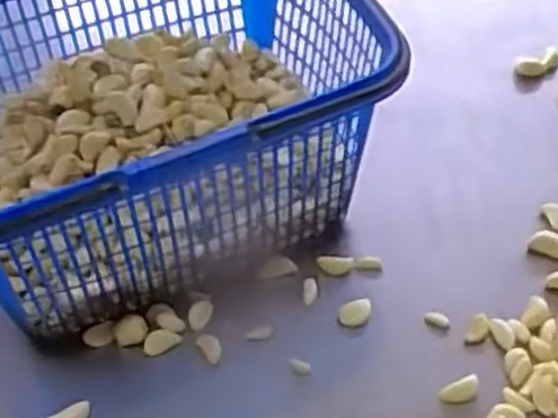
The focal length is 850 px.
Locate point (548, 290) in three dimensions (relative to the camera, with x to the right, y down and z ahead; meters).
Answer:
(0.192, 0.058, 0.614)

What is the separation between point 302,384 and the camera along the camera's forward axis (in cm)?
57.7

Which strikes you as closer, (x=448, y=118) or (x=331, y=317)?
(x=331, y=317)

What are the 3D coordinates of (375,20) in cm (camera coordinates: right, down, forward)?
(6.7, -13.0, 60.5)

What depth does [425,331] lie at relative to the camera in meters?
0.603

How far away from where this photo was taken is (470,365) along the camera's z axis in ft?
1.909

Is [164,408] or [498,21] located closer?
[164,408]

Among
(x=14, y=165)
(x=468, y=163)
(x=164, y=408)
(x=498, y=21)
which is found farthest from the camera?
(x=498, y=21)

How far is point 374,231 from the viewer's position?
65.9cm

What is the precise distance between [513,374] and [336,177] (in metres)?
0.185

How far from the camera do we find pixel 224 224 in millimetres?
601

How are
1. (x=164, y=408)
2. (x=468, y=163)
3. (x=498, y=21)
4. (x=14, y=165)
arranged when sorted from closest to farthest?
(x=164, y=408) < (x=14, y=165) < (x=468, y=163) < (x=498, y=21)

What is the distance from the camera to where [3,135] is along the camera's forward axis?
67.6 cm

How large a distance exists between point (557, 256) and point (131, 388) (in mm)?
324

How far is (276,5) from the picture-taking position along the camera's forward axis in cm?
71.3

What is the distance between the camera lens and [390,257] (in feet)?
2.105

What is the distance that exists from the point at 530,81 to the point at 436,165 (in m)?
0.135

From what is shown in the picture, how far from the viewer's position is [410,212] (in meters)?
0.677

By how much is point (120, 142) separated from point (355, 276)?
0.200 metres

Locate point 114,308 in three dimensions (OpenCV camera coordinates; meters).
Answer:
(-0.119, 0.072, 0.610)

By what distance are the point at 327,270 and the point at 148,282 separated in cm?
13.5

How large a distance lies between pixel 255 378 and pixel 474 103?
1.113 ft

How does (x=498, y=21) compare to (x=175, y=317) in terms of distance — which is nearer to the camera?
(x=175, y=317)
